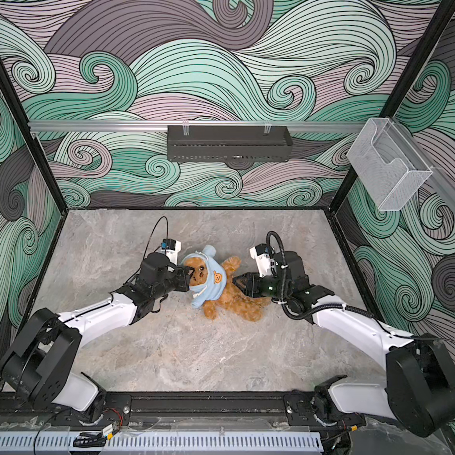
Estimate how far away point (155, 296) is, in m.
0.715
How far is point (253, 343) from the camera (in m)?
0.867
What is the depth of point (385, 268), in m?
0.968
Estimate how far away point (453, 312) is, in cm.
72.8
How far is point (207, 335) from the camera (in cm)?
88.5
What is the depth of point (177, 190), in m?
1.207
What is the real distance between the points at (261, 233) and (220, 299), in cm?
39.0
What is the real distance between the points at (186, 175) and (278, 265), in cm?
60.0
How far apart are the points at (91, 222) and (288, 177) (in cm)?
83.6
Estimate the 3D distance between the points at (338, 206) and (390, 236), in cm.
31.7
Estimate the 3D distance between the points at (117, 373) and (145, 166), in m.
0.735
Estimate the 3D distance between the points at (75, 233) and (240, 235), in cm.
67.0
